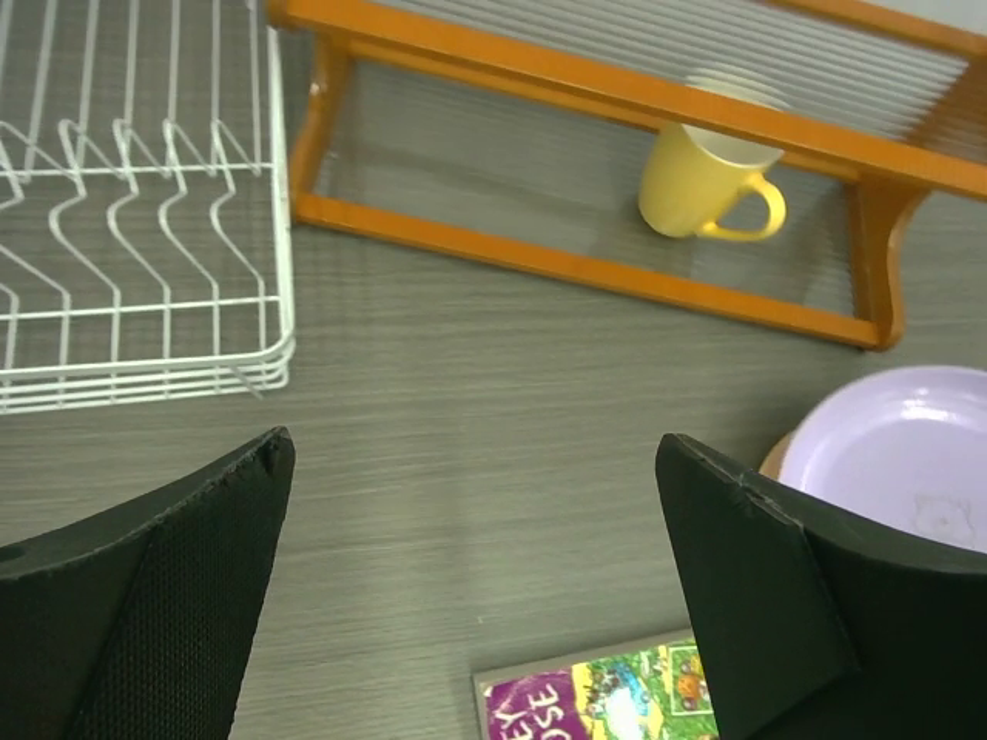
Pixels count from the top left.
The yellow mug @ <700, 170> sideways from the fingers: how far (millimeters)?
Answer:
Roughly 144 mm to the right for the yellow mug @ <700, 170>.
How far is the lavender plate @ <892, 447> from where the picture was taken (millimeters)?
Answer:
Around 395 mm.
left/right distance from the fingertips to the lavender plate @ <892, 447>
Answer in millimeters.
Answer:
Just about 266 mm to the right.
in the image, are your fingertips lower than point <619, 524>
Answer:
No.
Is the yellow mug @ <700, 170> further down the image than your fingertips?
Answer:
No.
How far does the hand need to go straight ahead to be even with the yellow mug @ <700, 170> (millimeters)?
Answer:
280 mm from the fingertips.
